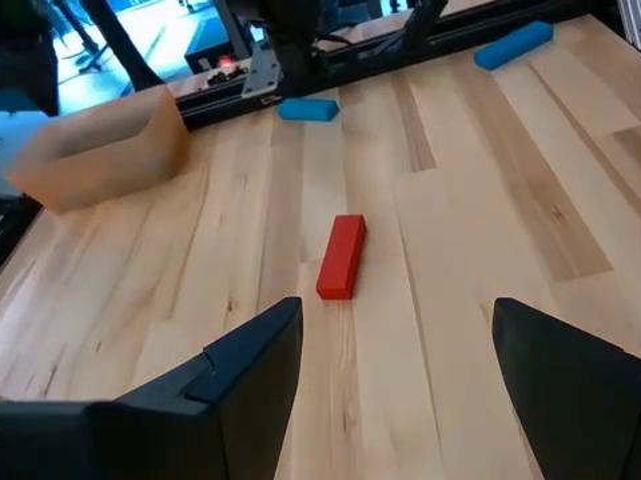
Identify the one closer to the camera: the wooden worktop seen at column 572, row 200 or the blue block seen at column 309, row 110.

the wooden worktop

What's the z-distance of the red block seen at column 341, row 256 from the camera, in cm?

33.0 cm

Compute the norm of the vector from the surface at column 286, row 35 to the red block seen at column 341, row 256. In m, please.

0.321 m

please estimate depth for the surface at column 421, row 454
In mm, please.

231 mm

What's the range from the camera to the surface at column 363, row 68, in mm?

542 mm

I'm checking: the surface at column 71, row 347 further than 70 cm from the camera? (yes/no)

no

